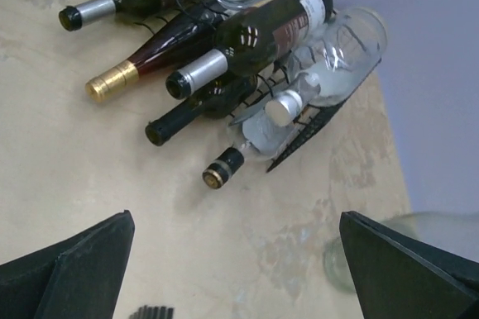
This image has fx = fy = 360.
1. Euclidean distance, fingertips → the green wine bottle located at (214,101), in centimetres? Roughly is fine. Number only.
34
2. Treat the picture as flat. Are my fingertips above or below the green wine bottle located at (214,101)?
below
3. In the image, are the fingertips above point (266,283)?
yes
